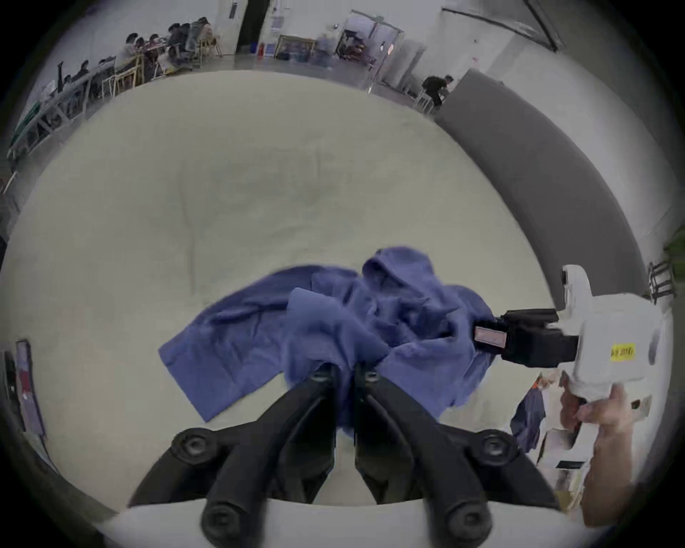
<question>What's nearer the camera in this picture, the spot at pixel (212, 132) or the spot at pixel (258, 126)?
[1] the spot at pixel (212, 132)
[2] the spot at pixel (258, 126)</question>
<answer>1</answer>
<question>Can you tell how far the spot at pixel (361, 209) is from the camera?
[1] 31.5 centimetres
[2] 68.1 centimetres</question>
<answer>1</answer>
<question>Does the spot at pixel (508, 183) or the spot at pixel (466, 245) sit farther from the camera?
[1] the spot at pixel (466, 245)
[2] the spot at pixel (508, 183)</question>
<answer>2</answer>
